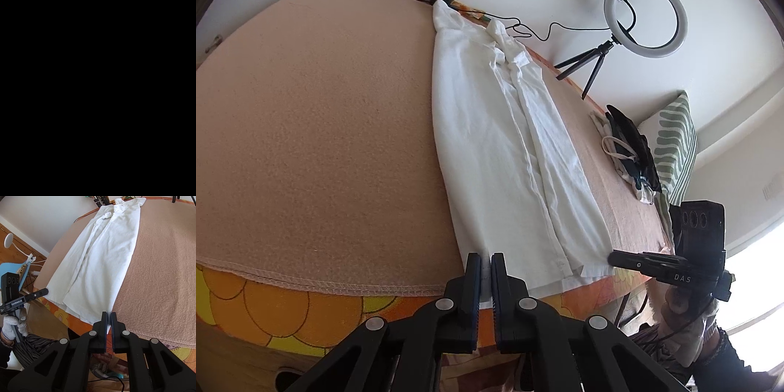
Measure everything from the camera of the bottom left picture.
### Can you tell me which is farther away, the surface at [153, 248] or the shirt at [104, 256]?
The shirt at [104, 256].

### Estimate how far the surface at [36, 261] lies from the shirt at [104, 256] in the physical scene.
1683 mm.

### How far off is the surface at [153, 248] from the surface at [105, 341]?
167 mm.

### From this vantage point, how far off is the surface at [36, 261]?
1333 mm.

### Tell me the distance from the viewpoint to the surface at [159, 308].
101 mm.

